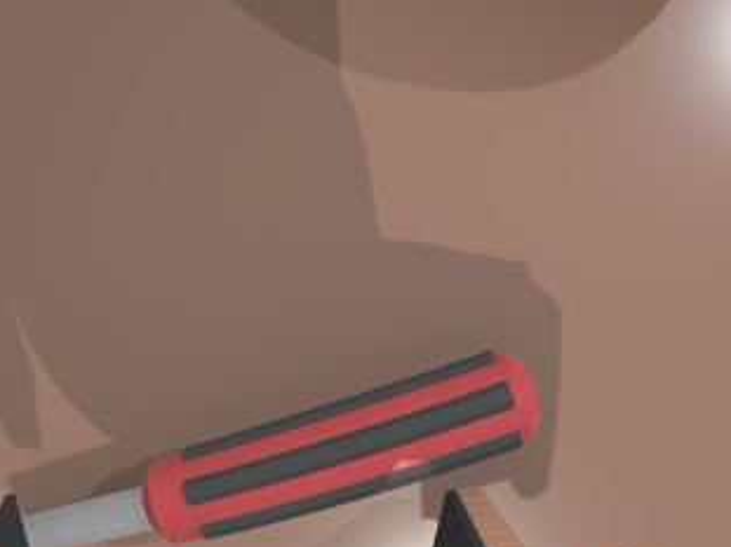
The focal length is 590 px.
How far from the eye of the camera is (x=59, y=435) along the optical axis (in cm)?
10.6

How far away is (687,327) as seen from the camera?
112 millimetres

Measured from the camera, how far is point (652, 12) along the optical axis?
0.11 metres

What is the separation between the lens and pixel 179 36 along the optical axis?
10.6cm

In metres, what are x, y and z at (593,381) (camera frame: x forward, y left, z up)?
(0.111, -0.046, -0.020)

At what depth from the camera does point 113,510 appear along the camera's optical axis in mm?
94

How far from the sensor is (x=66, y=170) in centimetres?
10.5

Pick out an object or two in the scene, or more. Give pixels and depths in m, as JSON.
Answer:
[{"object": "screwdriver", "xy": [313, 458], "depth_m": 0.091}]

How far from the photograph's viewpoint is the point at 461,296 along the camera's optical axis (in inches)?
4.30

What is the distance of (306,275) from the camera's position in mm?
108

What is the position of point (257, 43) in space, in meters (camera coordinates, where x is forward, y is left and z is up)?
(0.106, 0.019, 0.045)
